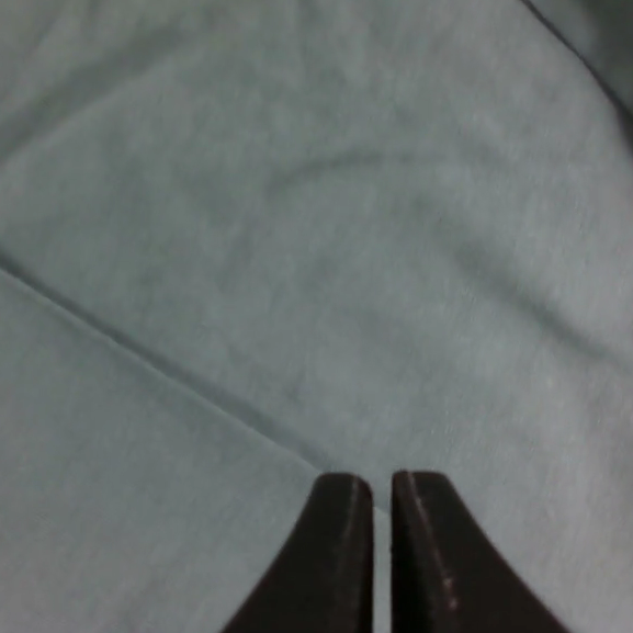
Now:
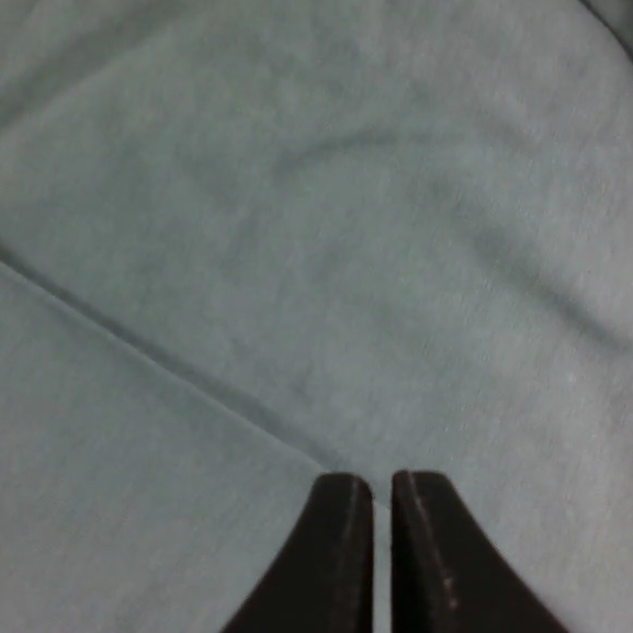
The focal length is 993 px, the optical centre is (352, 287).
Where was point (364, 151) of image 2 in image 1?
[351, 171]
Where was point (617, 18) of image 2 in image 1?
[585, 46]
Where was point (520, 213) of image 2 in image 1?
[498, 227]
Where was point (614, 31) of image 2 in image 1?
[583, 58]
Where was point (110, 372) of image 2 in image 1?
[113, 378]
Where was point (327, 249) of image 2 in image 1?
[317, 262]
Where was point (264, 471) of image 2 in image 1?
[259, 472]
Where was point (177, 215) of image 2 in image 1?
[175, 231]
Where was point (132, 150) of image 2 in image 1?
[133, 170]
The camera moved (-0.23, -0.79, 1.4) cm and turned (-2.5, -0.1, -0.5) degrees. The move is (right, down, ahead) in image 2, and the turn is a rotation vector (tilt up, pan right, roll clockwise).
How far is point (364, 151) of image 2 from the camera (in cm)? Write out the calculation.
Match in image 1: (351, 171)
Lens distortion: small
Corrected for the turn = (351, 171) rotated by (2.5, 0.1, 0.5) degrees = (354, 127)
Shift in y = 127 − 151 = -24 px
Pixels from centre = 127 − 287 = -160 px
Depth = (focal length × move down − pixels from centre × move ahead) / shift = (993 × (-0.79) − (-160) × 1.4) / (-24) = (-784.47 − (-224)) / (-24) = -560.47 / (-24) = 23.4 cm
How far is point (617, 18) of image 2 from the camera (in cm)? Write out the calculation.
Match in image 1: (585, 46)
Lens distortion: small
Corrected for the turn = (585, 46) rotated by (2.5, 0.1, 0.5) degrees = (592, 2)
Shift in x = 592 − 617 = -25 px
Pixels from centre = 592 − 352 = 240 px
Depth = (focal length × move right − pixels from centre × move ahead) / shift = (993 × (-0.23) − 240 × 1.4) / (-25) = (-228.39 − 336) / (-25) = -564.39 / (-25) = 22.6 cm
